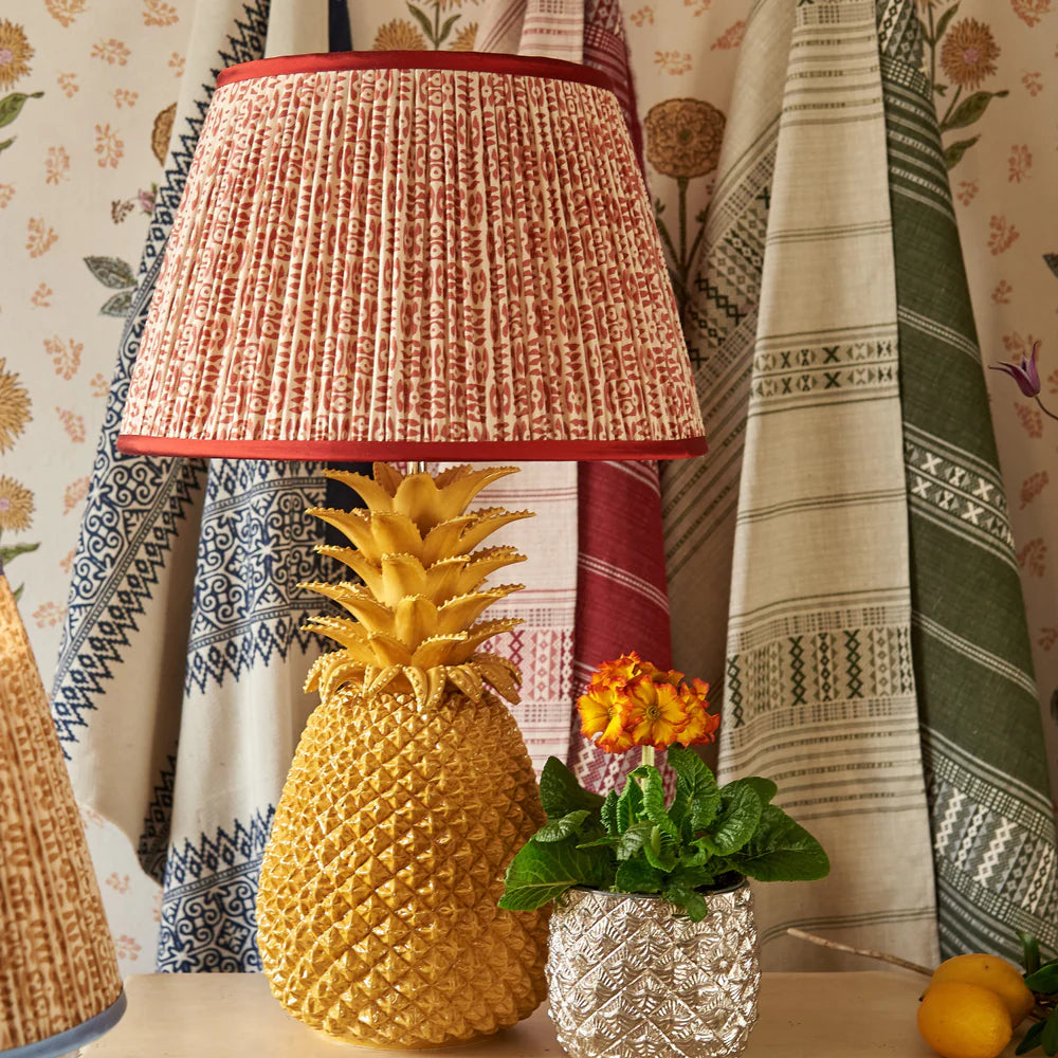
Question: I need to know if the red trim on lampshade at (409, 451) is closer than 2.6 m to the camera. (Y/N)
Answer: Y

Question: Need depth of the lampshade top rim at (417, 64) from the camera. Measure in meters. A rough figure will do. Leave out the unit.
Answer: 1.1

Question: Which sits further from the lens, the spot at pixel (745, 221) or the textured pineapple body at (403, 874)?
Answer: spot at pixel (745, 221)

Question: the depth at the pineapple crown leaves at (417, 586)? Measure in meters. A rough figure will do. Leave out the unit.
Answer: 1.3

Question: How much distance lies between the lemon at (989, 980) and the textured pineapple body at (403, 874), point to point? Measure in meters. A rough figure will do. Leave out the unit.
Answer: 0.5

